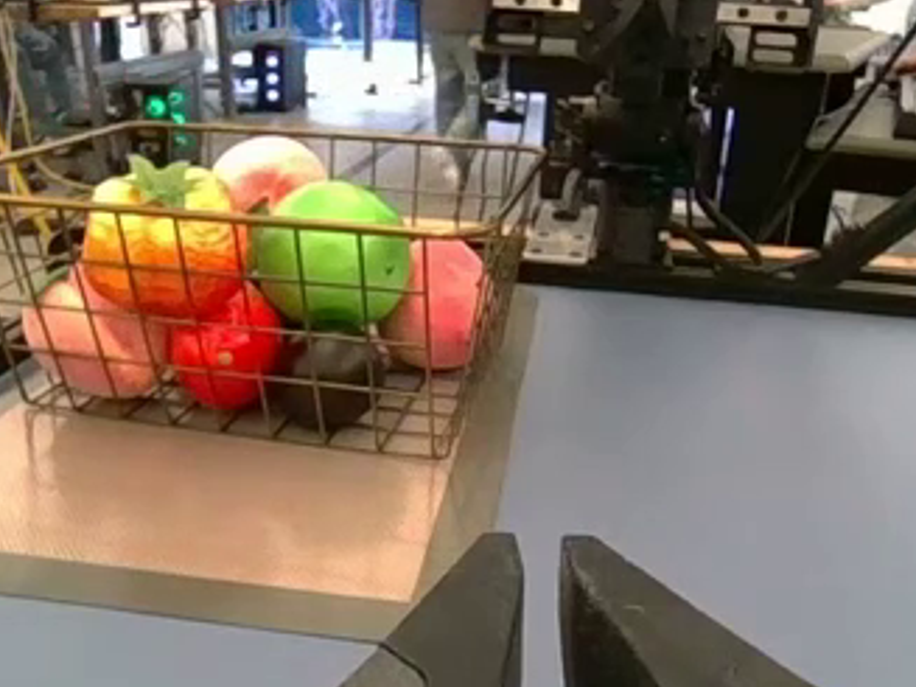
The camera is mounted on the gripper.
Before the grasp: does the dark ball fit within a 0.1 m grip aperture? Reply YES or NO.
YES.
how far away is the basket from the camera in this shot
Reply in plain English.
Estimated at 0.47 m.
